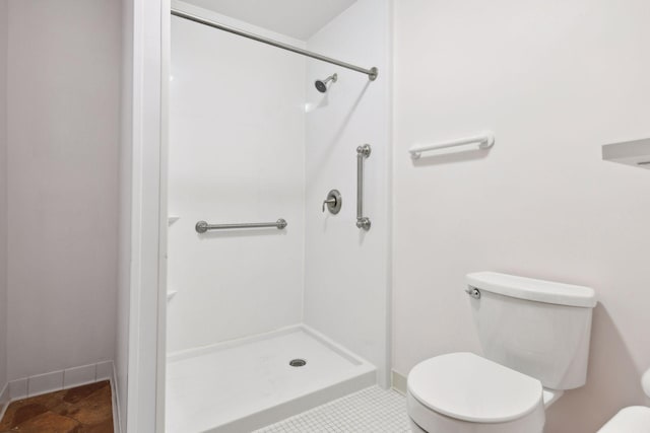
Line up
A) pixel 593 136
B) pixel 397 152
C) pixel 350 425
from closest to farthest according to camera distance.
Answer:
1. pixel 593 136
2. pixel 350 425
3. pixel 397 152

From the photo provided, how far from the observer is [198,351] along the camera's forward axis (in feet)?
6.86

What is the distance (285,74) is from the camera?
2.41 metres

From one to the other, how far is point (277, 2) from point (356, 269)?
5.41 ft

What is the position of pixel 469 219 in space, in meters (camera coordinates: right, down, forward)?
(0.63, 0.01, 1.47)

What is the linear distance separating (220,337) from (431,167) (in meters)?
1.66

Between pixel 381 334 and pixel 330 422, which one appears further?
pixel 381 334

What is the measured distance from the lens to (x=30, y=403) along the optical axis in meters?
1.69

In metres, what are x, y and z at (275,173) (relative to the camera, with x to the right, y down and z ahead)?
(-0.35, -0.30, 2.38)

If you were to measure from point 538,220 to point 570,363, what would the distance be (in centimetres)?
48

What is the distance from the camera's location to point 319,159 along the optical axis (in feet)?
7.68

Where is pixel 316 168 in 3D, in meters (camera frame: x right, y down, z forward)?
(-0.06, -0.33, 2.38)

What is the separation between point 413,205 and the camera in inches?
67.1

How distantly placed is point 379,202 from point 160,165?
1.10 metres

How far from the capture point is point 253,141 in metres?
2.29

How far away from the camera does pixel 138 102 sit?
3.59 feet

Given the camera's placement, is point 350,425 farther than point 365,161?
No

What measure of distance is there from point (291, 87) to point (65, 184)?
1.52 m

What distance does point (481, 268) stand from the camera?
1.42 meters

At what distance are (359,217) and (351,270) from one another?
345 mm

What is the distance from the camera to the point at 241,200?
2262 millimetres

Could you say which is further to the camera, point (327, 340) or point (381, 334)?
point (327, 340)

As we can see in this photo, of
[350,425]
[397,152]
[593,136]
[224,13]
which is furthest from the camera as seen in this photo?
[224,13]
